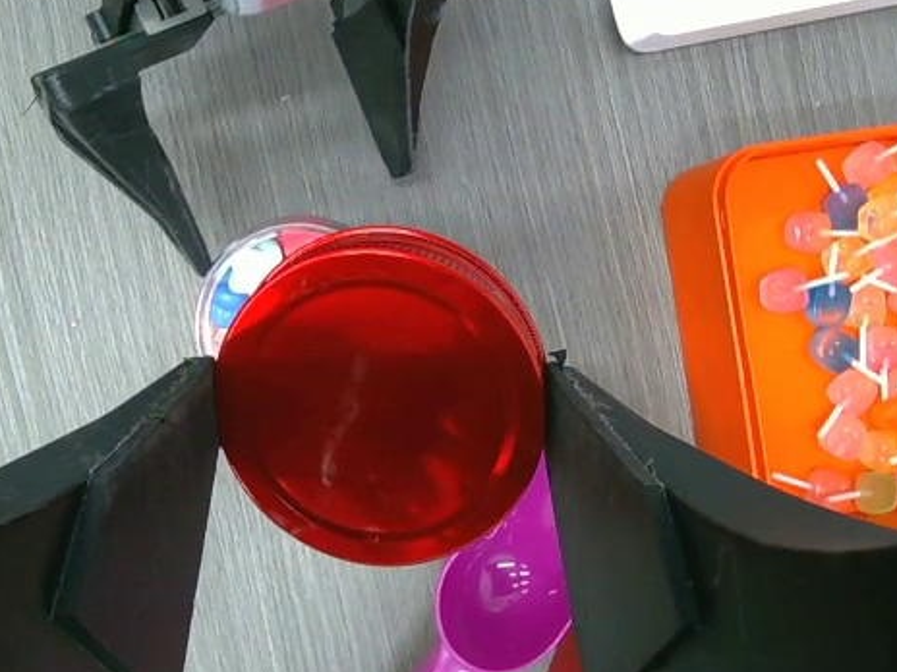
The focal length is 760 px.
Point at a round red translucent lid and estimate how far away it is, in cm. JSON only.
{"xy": [381, 406], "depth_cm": 13.8}
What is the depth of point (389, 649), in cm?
35.9
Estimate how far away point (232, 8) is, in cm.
16.0
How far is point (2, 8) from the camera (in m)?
0.346
